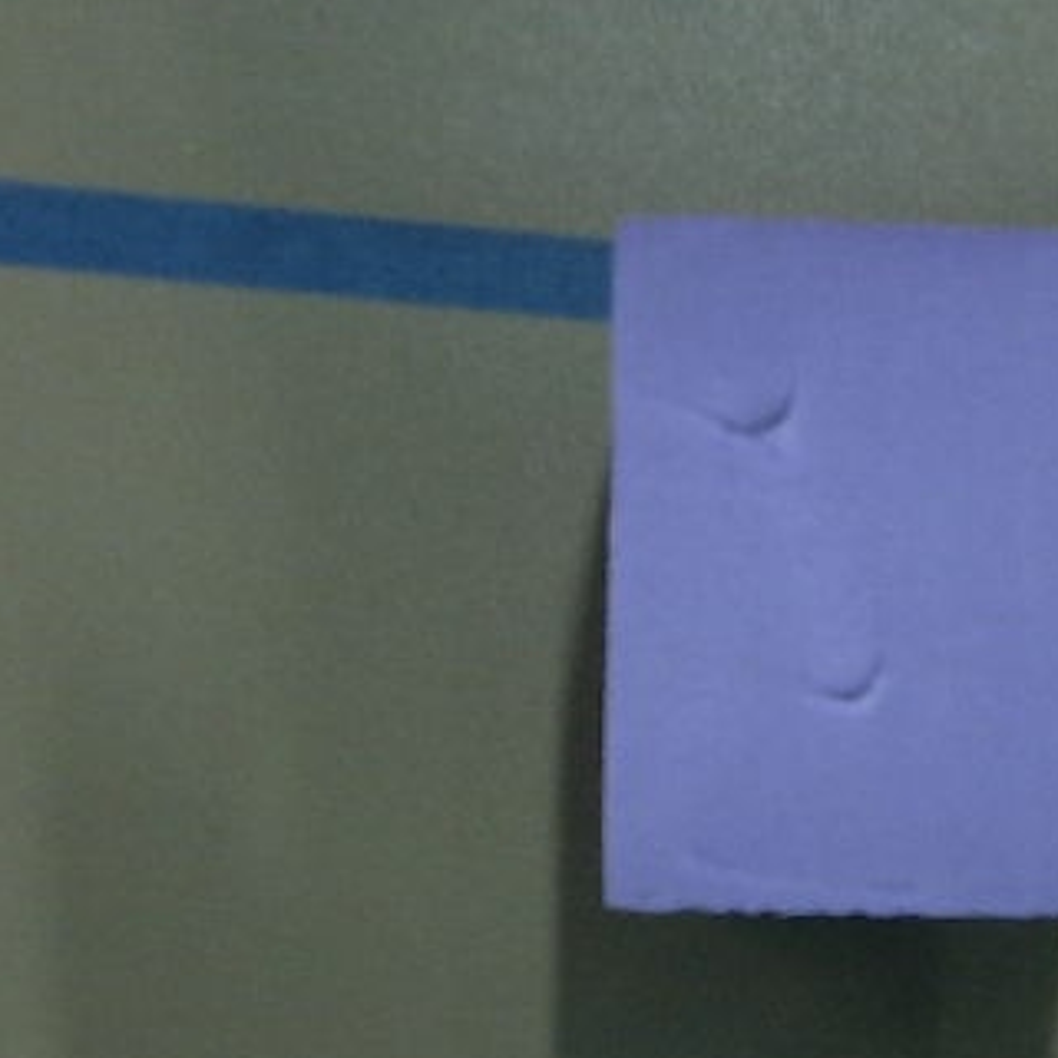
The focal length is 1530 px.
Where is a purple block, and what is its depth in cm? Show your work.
Location: (947, 662)
Edge pixels: (943, 915), (958, 228)
Apparent span = sqrt((958 - 943)**2 + (915 - 228)**2) = 687 px
Actual span ~ 7.1 cm
Depth = focal length * actual span / apparent span = 1530 * 7.1 / 687 = 15.8 cm
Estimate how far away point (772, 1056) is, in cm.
22.0
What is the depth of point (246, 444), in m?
0.217
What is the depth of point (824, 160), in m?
0.218
